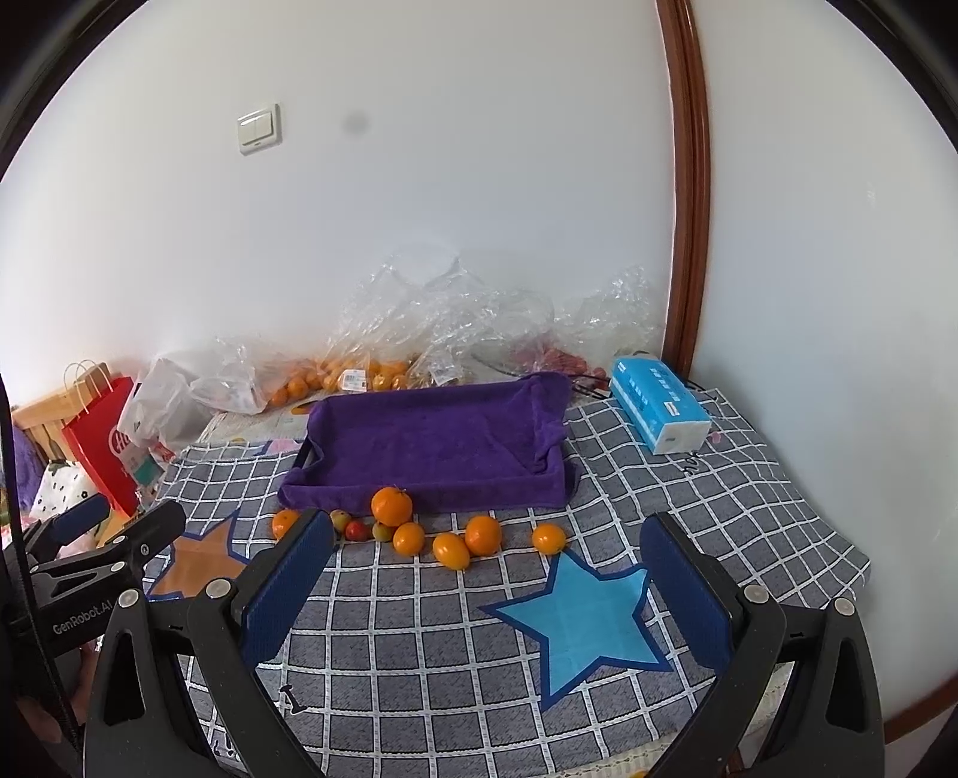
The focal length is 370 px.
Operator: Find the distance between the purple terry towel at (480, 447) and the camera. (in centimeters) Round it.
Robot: 48 cm
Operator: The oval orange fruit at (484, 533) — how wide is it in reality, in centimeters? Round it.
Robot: 4 cm
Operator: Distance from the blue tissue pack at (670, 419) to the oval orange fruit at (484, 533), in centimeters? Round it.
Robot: 26 cm
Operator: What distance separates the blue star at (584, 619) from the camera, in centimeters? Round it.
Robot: 28 cm
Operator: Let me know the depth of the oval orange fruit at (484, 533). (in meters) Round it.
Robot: 0.34 m
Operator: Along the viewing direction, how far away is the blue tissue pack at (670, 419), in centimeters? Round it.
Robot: 41 cm
